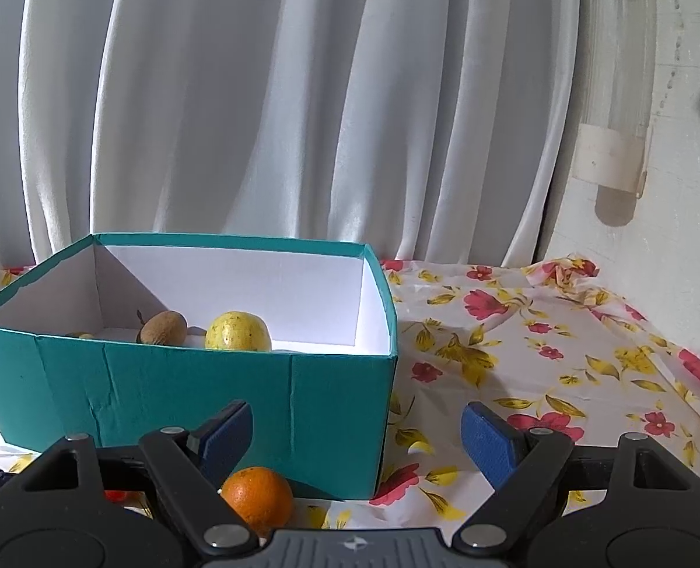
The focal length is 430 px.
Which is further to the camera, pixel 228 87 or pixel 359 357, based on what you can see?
pixel 228 87

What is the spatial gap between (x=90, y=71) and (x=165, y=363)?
479 millimetres

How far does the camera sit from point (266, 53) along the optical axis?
517 millimetres

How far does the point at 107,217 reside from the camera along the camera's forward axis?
530mm

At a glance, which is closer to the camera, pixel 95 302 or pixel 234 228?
pixel 95 302

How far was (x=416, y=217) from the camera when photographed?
0.645 meters

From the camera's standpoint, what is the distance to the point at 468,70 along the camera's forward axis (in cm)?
55.6

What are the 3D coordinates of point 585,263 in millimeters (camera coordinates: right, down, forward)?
(354, -34, 586)

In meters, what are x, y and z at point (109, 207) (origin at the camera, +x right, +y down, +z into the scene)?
(-0.329, -0.108, 0.526)

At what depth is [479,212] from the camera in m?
0.681

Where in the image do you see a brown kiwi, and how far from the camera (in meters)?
(164, 328), 0.371 meters

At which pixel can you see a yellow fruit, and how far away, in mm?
(239, 331), 341 mm

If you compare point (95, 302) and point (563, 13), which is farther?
point (563, 13)

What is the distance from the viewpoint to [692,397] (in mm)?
350

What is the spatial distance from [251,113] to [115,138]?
0.609 ft

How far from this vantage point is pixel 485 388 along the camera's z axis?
1.264 feet

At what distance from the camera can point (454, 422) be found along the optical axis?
0.334 m

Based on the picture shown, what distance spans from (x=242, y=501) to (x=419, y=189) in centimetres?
51.5

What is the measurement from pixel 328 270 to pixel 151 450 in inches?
13.17
